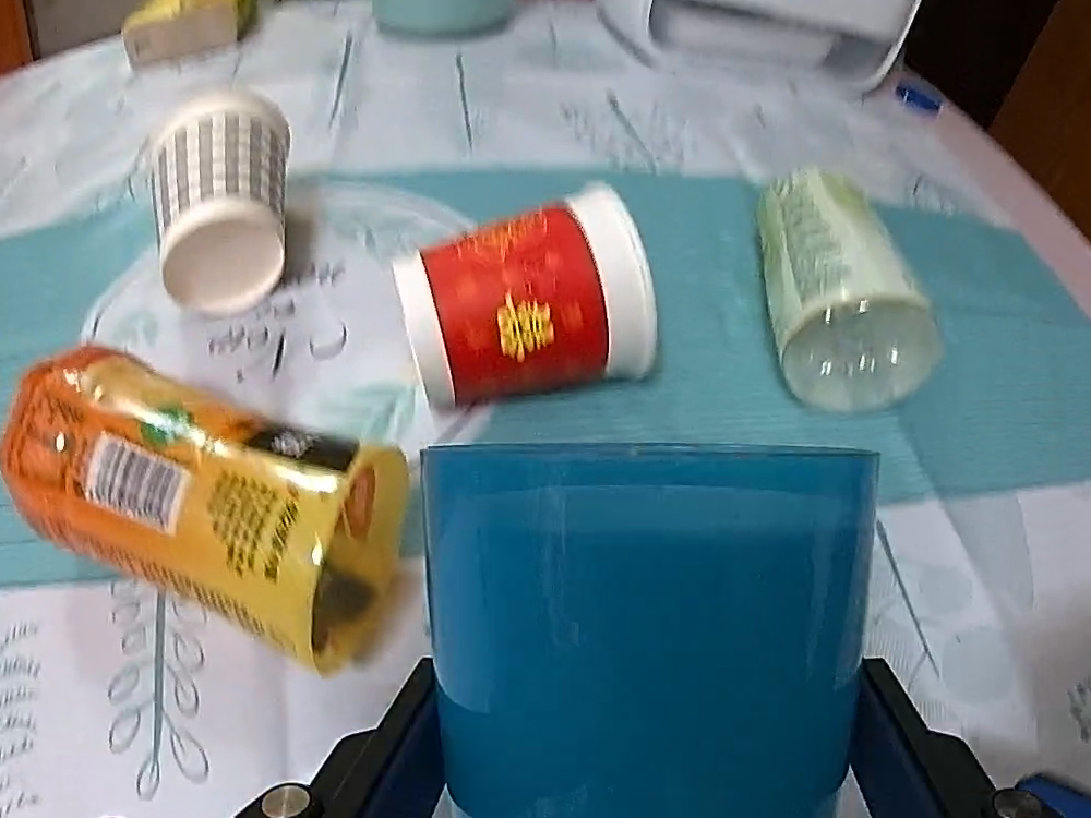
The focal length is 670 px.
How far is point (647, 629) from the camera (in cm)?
7.8
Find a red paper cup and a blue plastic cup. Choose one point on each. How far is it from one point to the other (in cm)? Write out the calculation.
Red paper cup: at (540, 299), depth: about 20.0 cm
Blue plastic cup: at (649, 624), depth: about 7.8 cm
Offset in the image plane: about 8.3 cm
Depth offset = 20.0 - 7.8 = 12.2 cm
Total distance = sqrt(offset in the image plane^2 + depth offset^2) = sqrt(8.3^2 + 12.2^2) = 14.8 cm
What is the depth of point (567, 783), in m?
0.08
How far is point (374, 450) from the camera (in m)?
0.15
